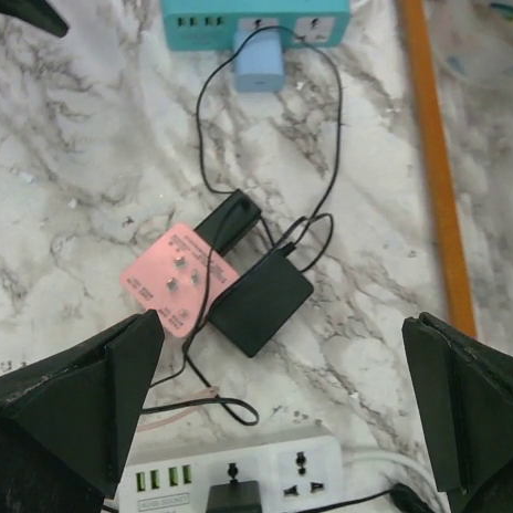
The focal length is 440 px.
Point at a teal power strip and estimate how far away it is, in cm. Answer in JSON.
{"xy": [197, 24], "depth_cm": 35.3}
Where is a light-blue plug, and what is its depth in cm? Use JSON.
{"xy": [260, 60], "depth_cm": 36.6}
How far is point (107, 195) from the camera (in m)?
0.354
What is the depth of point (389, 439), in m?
0.359
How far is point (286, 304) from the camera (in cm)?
31.7
